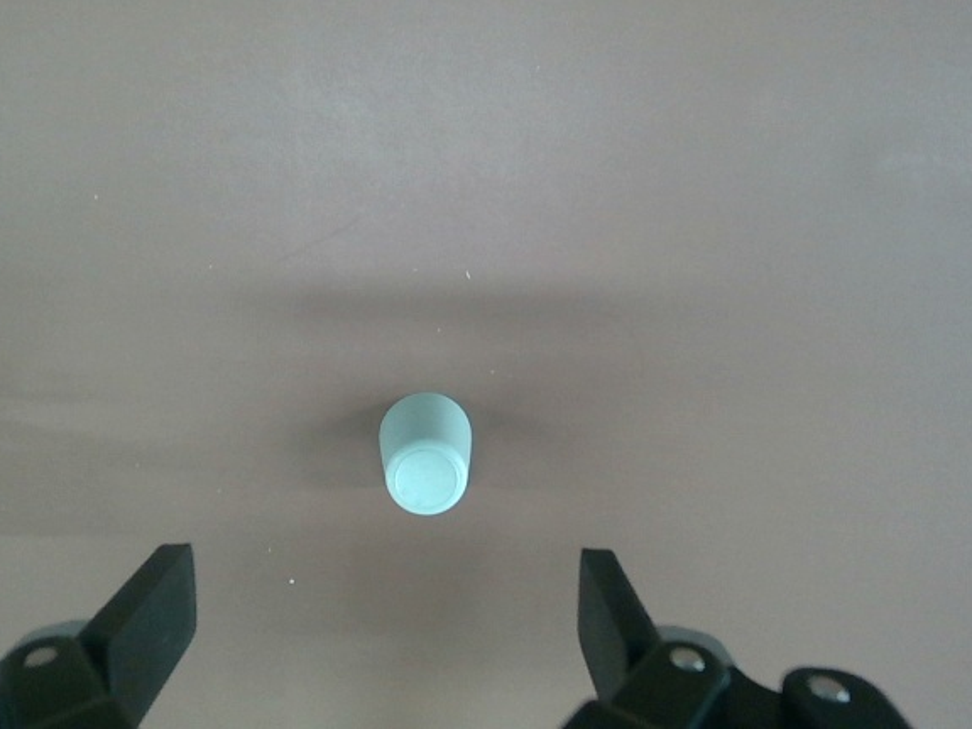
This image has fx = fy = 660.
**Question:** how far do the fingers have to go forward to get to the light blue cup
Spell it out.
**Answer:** thirty centimetres

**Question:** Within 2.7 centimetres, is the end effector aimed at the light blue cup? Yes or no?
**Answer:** no

